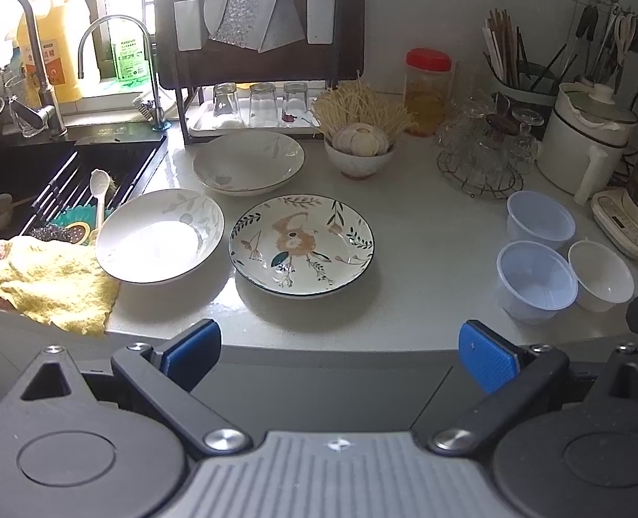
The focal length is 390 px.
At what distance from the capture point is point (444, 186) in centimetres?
63.2

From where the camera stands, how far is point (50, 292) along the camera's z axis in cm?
43.4

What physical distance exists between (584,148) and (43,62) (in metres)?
1.122

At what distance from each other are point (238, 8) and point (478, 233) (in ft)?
1.733

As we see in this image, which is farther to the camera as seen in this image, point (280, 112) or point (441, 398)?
point (280, 112)

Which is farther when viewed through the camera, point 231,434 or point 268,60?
point 268,60

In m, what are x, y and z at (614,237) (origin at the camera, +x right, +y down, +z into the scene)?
(0.500, -0.028, 0.524)

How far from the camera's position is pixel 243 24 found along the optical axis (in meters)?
0.554

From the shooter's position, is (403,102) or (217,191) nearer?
(217,191)

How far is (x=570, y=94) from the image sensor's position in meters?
0.570

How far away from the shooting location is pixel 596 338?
0.419 meters

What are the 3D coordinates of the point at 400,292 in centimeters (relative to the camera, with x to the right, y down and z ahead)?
(10.1, 4.2, 47.6)

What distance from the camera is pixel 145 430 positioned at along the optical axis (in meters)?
0.061

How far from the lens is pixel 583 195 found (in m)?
0.576

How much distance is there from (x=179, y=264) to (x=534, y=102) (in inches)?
28.28

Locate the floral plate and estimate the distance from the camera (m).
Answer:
(301, 244), 0.519 m

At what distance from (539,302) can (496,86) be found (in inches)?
17.86

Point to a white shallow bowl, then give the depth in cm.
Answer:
(160, 235), 53.2 cm

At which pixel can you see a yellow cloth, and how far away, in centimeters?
(56, 282), 45.1 centimeters

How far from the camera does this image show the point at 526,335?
0.429 metres
